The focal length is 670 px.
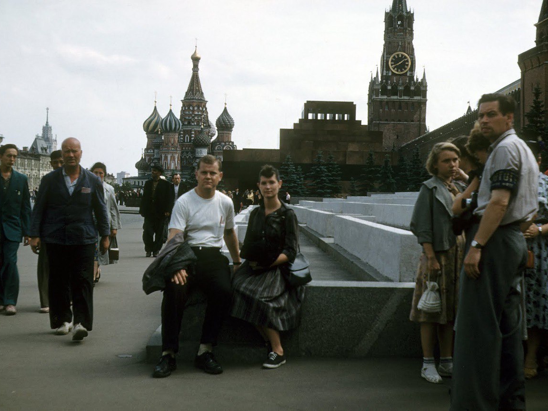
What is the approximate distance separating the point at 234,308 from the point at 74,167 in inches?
83.8

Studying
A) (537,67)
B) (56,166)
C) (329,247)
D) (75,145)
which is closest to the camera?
(75,145)

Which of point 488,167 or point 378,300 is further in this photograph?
point 378,300

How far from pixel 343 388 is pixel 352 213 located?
51.3 feet

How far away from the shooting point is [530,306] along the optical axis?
4536mm

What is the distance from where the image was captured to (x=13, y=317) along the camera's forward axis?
6665 mm

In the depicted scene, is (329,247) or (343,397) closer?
(343,397)

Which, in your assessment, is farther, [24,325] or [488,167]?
[24,325]

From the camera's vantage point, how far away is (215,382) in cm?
433

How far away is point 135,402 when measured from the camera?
3.87 meters

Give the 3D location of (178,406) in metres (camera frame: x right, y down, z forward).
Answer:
(-0.54, 1.14, 3.82)

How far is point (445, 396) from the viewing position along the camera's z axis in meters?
4.05

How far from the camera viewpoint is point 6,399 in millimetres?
3960

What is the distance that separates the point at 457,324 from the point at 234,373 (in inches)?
67.0

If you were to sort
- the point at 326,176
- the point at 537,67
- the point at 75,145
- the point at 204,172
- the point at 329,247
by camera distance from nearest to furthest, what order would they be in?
the point at 204,172
the point at 75,145
the point at 329,247
the point at 537,67
the point at 326,176

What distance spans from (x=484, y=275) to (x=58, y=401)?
2495 millimetres

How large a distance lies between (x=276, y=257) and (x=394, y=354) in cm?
116

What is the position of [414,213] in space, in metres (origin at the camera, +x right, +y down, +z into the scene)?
(0.93, 0.05, 4.43)

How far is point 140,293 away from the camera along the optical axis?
8284 mm

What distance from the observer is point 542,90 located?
4947 centimetres

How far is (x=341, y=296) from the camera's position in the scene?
4937mm

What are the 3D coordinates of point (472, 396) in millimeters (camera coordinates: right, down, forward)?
(988, 952, 3348)

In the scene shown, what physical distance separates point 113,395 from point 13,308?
10.6ft
